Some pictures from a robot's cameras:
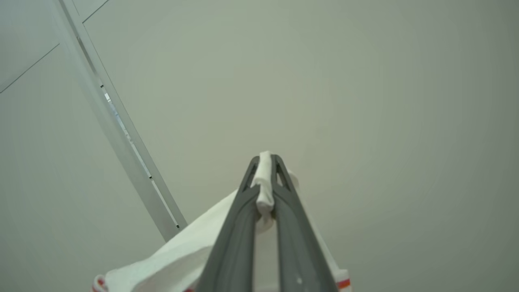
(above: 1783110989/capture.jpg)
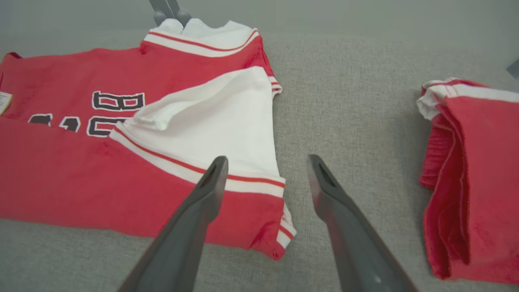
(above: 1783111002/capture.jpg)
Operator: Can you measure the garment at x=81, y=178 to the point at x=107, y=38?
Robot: Roughly 24.6 cm.
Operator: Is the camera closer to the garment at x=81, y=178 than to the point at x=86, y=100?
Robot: Yes.
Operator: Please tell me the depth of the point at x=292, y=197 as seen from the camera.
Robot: Roughly 16.6 cm.
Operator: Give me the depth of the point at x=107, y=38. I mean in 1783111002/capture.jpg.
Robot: Roughly 30.0 cm.
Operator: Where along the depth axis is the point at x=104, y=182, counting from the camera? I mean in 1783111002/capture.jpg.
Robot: Roughly 16.6 cm.
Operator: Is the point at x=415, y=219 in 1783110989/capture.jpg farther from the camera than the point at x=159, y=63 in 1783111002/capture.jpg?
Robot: Yes.
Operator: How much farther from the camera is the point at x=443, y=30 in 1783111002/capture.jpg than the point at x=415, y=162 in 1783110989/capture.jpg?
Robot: 7.6 cm.
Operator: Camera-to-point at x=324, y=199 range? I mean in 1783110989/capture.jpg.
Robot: Roughly 43.4 cm.
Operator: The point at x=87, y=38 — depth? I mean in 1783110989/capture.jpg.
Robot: Roughly 42.9 cm.
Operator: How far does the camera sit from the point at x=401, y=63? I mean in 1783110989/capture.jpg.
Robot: Roughly 36.1 cm.
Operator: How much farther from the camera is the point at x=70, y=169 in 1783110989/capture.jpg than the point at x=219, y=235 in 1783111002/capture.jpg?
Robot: 35.4 cm.
